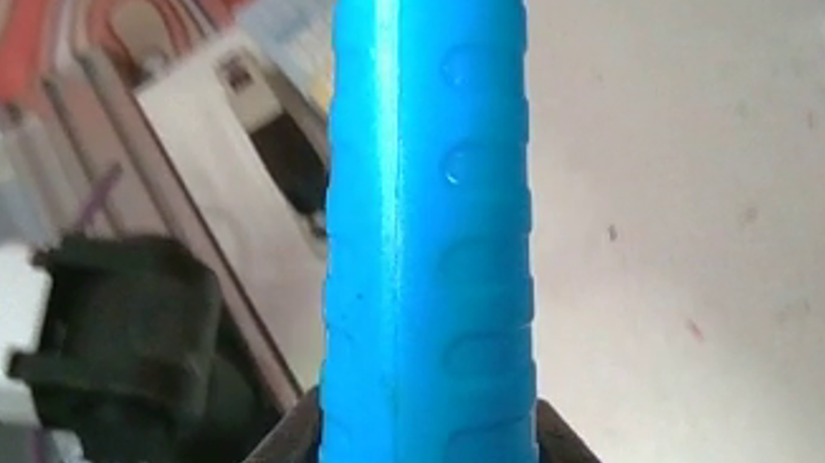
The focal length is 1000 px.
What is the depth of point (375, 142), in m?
0.09
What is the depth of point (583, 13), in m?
0.58
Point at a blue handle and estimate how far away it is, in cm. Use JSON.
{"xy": [428, 459], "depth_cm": 9.4}
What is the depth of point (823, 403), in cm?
44.6
